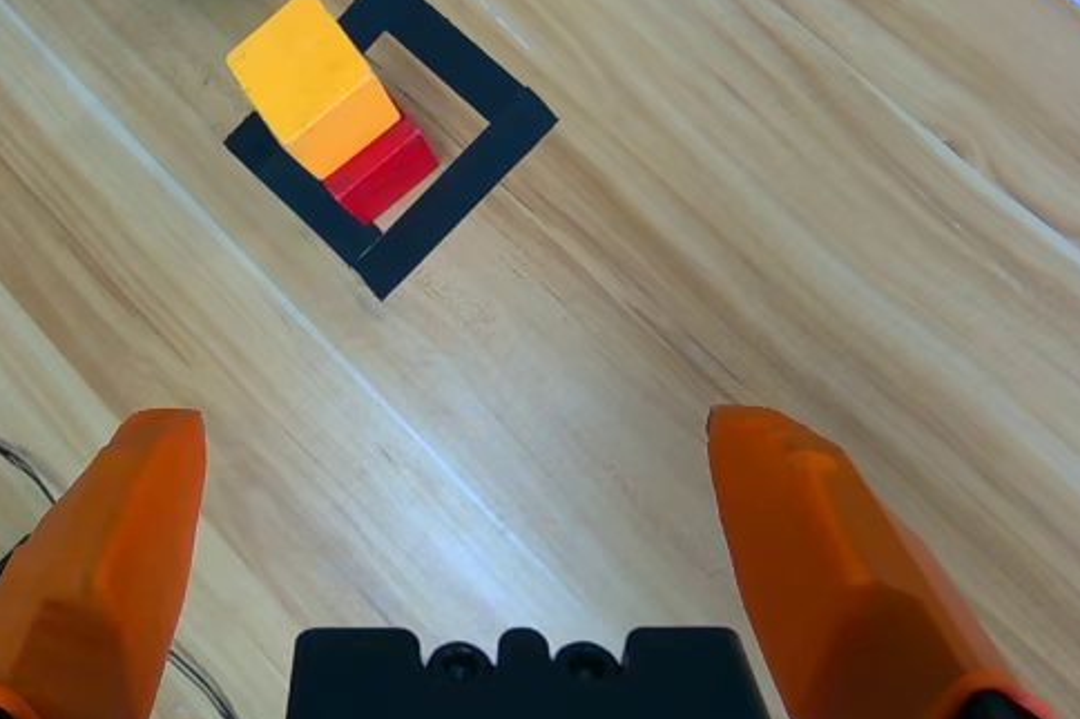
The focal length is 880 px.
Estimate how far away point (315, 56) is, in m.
0.287
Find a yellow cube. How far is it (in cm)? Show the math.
Location: (306, 79)
Edge pixels: (266, 25), (360, 150)
Apparent span = √((360 - 266)² + (150 - 25)²) = 156 px
True span ≈ 5.2 cm
Depth = focal length · true span / apparent span = 880 · 5.2 / 156 = 29.3 cm
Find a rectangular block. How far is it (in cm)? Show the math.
Location: (396, 164)
Edge pixels: (343, 205), (425, 140)
Apparent span = √((425 - 343)² + (205 - 140)²) = 105 px
True span ≈ 4.0 cm
Depth = focal length · true span / apparent span = 880 · 4.0 / 105 = 33.5 cm
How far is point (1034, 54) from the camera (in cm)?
31.5
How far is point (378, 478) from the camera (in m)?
0.359
